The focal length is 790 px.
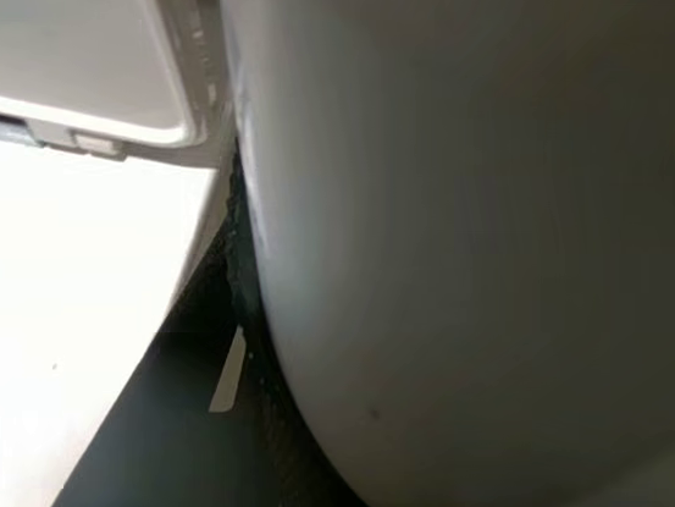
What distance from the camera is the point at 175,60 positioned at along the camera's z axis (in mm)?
318

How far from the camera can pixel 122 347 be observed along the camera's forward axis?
40.2cm

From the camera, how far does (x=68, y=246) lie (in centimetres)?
40.2

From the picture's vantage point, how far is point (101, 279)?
40.3cm

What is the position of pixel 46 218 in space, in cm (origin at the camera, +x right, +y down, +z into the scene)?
(-14.5, -1.8, 40.2)

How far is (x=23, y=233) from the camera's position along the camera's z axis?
1.314 ft

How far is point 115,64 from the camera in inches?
12.90

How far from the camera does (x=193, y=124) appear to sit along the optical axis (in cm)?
36.2

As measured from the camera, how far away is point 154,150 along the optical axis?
0.405 m

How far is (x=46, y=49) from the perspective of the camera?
323 millimetres

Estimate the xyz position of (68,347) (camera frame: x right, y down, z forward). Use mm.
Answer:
(-133, 46, 401)
